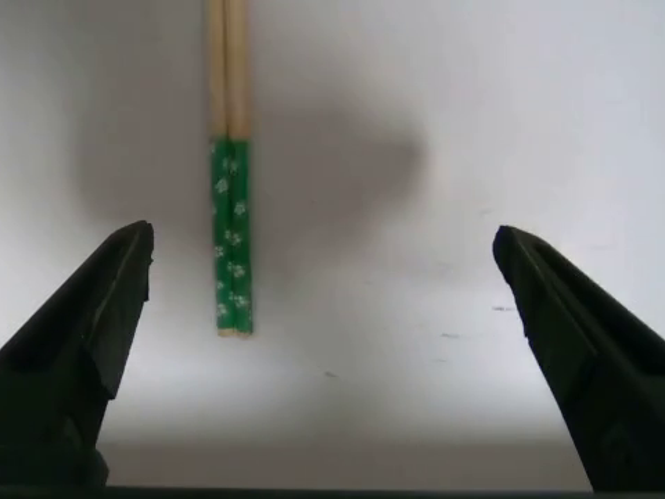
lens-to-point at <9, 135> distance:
152 mm.
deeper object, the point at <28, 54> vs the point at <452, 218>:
The point at <452, 218>.
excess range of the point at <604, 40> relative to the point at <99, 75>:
30 mm.
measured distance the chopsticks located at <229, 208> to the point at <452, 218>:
89 mm.
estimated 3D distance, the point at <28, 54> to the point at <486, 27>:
167 mm.
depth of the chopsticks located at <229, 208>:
171 mm.
